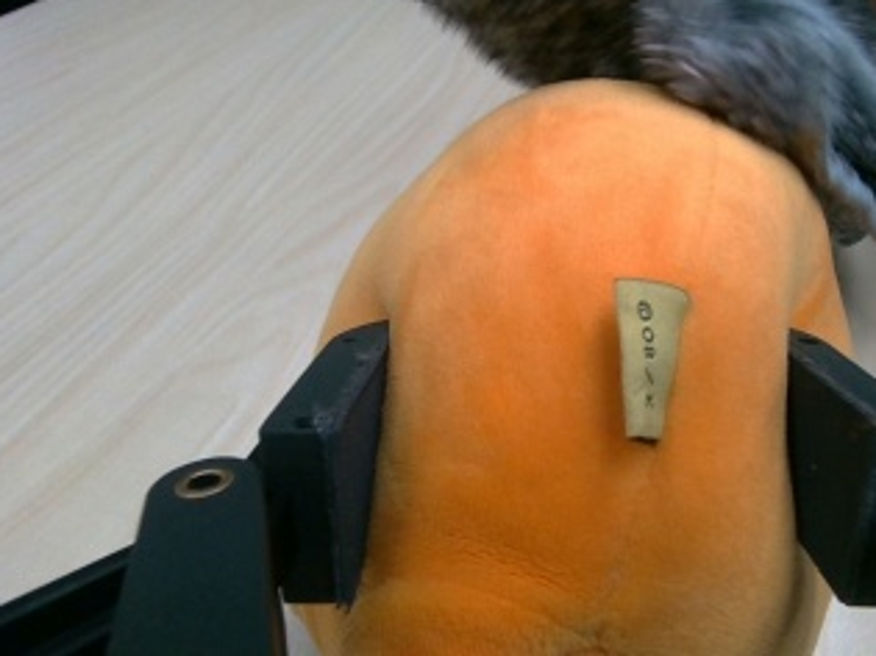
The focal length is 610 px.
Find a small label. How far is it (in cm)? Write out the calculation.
Pixel: (649, 301)
Opposite edges: (652, 282), (652, 440)
Size in pixels = 440 - 282 = 158 px
Actual size ~ 2.0 cm
Distance = focal length * actual size / size in pixels = 610 * 2.0 / 158 = 7.7 cm
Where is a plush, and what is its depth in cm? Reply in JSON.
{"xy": [571, 537], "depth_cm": 7.2}
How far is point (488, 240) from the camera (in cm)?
8.2
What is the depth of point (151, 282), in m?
0.240
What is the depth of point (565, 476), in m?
0.073
